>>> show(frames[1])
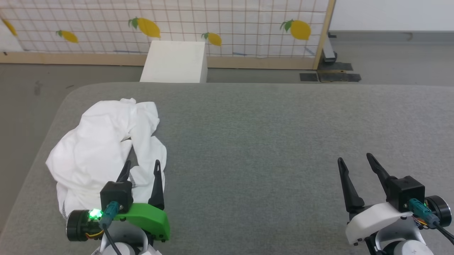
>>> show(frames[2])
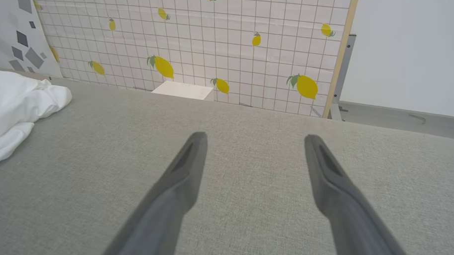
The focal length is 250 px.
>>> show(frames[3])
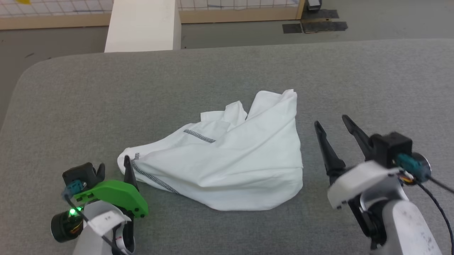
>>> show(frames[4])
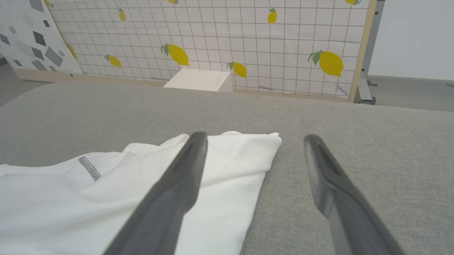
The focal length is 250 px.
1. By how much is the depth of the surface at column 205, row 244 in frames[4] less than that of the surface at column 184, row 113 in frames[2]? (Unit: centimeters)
23.8
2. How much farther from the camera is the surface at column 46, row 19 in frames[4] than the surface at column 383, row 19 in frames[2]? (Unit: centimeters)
26.3
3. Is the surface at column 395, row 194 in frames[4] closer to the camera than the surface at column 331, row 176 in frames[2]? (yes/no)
No
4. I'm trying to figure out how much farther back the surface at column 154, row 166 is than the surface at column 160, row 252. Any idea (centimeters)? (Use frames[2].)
25.6
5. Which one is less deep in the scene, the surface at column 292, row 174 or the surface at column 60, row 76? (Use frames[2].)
surface at column 292, row 174
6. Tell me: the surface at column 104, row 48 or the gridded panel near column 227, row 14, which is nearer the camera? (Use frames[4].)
gridded panel near column 227, row 14
